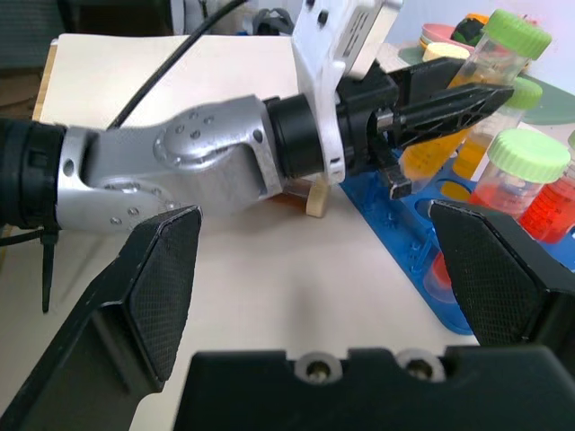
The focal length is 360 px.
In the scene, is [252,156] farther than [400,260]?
No

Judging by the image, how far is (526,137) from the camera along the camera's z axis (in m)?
0.166

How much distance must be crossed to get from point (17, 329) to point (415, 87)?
26.3 cm

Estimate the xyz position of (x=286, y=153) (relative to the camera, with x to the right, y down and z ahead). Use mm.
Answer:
(1, -32, 189)

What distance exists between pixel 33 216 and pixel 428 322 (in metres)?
0.232

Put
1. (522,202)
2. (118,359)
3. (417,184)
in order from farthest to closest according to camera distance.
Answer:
(417,184) > (522,202) > (118,359)

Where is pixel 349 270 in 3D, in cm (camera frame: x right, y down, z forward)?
(4.6, 3.9, 25.0)

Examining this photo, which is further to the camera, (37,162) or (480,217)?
(37,162)

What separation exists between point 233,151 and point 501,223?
0.122 metres

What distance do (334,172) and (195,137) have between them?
7.5 cm

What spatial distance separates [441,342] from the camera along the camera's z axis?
0.703 ft

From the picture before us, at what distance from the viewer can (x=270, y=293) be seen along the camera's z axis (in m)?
0.227

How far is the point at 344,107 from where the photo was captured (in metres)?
0.181

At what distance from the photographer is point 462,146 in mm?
267

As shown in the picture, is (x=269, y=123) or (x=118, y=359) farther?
(x=269, y=123)

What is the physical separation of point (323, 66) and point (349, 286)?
140 millimetres

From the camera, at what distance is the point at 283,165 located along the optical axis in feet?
0.641

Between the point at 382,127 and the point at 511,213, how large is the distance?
7.6 cm

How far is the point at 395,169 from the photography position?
188 mm

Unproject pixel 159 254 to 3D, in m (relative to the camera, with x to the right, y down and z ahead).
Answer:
(-0.026, 0.008, 0.074)

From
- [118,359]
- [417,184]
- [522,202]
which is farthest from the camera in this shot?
[417,184]

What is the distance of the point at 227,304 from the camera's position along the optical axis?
21.6 centimetres

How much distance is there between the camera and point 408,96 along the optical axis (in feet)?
0.712
